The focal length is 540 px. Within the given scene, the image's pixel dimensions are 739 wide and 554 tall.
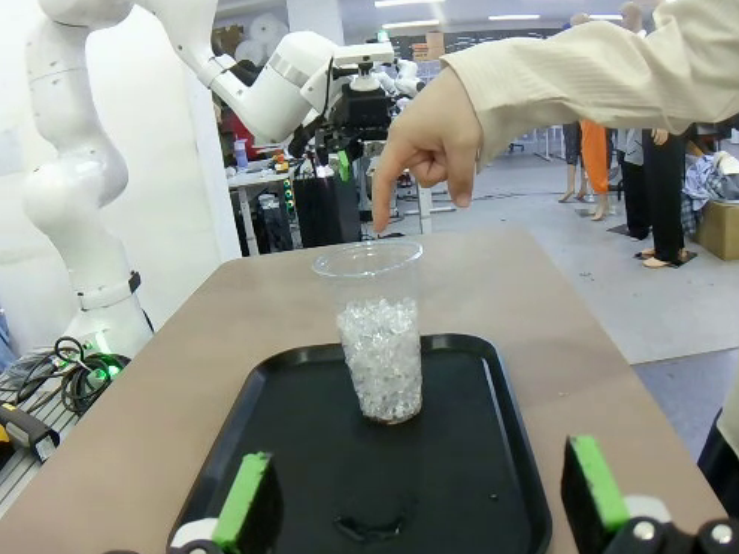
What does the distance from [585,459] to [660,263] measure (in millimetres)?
3500

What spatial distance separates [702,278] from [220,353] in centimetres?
309.5

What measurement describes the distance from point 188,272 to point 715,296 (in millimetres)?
2687

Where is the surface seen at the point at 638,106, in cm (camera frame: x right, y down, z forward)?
(22.0, -14.1, 39.6)

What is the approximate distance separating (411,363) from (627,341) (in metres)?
2.25

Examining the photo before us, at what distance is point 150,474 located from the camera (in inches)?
16.66

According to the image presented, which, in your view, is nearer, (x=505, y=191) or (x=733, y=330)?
(x=733, y=330)

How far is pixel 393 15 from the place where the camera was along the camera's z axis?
5573 millimetres

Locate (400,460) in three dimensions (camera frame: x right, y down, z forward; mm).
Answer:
(24, 141, 401)

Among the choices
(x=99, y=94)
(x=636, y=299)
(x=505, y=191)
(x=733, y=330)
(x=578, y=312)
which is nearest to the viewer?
(x=578, y=312)

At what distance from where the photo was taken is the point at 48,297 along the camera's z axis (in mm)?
2159

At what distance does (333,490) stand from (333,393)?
141mm

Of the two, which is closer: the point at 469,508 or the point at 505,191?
the point at 469,508

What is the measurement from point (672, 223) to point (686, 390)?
1.56 metres

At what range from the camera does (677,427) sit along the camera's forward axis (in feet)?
5.56

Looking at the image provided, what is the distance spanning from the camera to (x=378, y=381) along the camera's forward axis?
0.44m

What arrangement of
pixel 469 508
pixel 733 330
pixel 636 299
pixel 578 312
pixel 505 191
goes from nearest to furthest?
pixel 469 508 → pixel 578 312 → pixel 733 330 → pixel 636 299 → pixel 505 191

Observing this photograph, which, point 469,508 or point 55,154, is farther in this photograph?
point 55,154

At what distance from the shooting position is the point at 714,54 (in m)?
0.37

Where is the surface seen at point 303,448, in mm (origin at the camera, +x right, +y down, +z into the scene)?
(-54, 142, 433)

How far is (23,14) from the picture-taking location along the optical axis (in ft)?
5.57

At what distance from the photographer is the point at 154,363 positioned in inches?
25.42

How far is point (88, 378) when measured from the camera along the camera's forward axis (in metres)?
0.82
